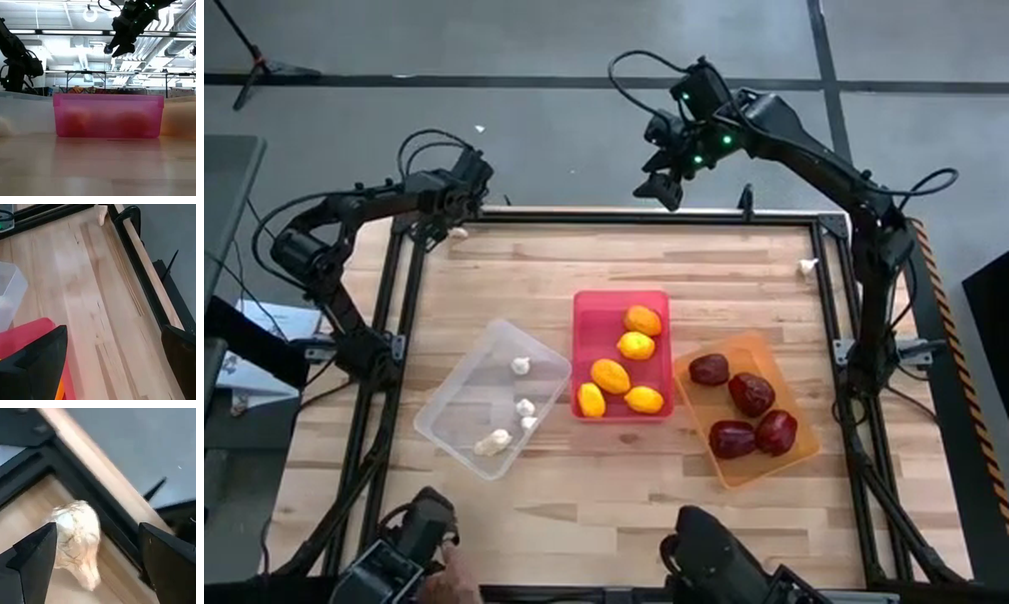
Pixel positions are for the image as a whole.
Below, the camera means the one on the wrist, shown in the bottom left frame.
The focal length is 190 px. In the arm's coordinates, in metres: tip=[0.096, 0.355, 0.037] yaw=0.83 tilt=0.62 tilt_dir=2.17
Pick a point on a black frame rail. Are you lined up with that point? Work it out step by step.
Black frame rail: pixel (87, 492)
Where the gripper would land if lowered vertically: (93, 534)
Gap right in the image ≈ -0.001 m
Gap up in the image ≈ 0.033 m
Image right, in the arm's axes = (cos(yaw), sin(yaw)) = (cos(0.83), sin(0.83)) = (0.675, 0.738)
Image up, in the arm's axes = (-sin(yaw), cos(yaw)) = (-0.738, 0.675)
Move = gap right × image right + gap up × image up = -0.001 × (0.675, 0.738) + 0.033 × (-0.738, 0.675) = (-0.025, 0.022) m
Goal = tip + move = (0.096, 0.355) + (-0.025, 0.022) = (0.071, 0.377) m
Distance to move = √((-0.025)² + 0.022²) = 0.033 m
Lined up (within 0.02 m)? 0.033 ≥ 0.02, so no
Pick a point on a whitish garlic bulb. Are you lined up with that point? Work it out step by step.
Whitish garlic bulb: pixel (76, 538)
Where the gripper would land if lowered vertically: (93, 534)
Gap right in the image ≈ -0.011 m
Gap up in the image ≈ -0.002 m
Image right, in the arm's axes = (cos(yaw), sin(yaw)) = (cos(0.83), sin(0.83)) = (0.675, 0.738)
Image up, in the arm's axes = (-sin(yaw), cos(yaw)) = (-0.738, 0.675)
Move = gap right × image right + gap up × image up = -0.011 × (0.675, 0.738) + (-0.002) × (-0.738, 0.675) = (-0.006, -0.009) m
Goal = tip + move = (0.096, 0.355) + (-0.006, -0.009) = (0.090, 0.346) m
Distance to move = √((-0.006)² + (-0.009)²) = 0.011 m
Lined up (within 0.02 m)? 0.011 < 0.02, so yes
